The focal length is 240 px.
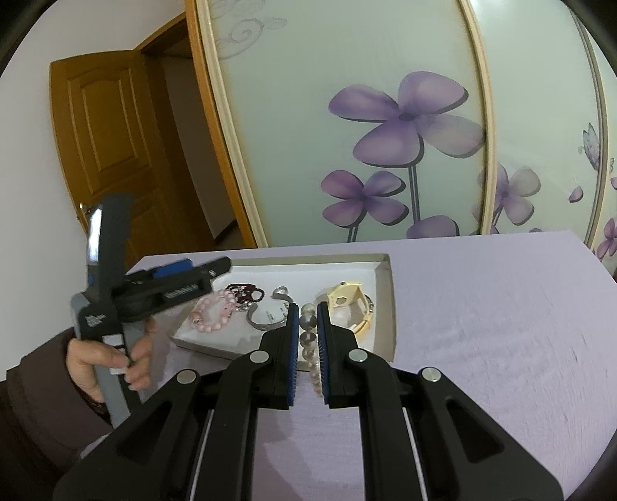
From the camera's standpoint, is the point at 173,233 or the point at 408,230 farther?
the point at 173,233

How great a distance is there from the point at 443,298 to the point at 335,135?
0.543 meters

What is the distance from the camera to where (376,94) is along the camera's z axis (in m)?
0.538

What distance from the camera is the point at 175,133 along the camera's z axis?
1.529 metres

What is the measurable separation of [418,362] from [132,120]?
1844 millimetres

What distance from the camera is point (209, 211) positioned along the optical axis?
6.856 ft

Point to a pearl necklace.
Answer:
(309,339)

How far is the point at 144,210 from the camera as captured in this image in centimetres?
127.5

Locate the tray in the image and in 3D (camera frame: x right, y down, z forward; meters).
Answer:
(380, 305), at (0.094, 0.071, 0.294)

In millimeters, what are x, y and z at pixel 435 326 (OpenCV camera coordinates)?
(152, 91, 246)

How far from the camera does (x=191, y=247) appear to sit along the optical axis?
173.0 cm

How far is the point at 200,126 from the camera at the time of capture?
193.2 cm

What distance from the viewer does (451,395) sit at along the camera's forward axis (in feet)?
0.163

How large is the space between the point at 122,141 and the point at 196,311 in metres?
1.454

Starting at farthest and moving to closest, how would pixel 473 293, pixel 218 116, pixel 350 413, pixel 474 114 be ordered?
1. pixel 218 116
2. pixel 474 114
3. pixel 473 293
4. pixel 350 413

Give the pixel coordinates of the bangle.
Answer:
(266,318)

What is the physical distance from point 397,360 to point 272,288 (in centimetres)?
22.1

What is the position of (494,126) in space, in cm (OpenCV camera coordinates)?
(55.9, -37.1, 47.2)

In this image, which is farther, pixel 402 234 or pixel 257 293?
pixel 402 234

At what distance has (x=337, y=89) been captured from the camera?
55.2 centimetres

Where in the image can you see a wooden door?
(104, 139)
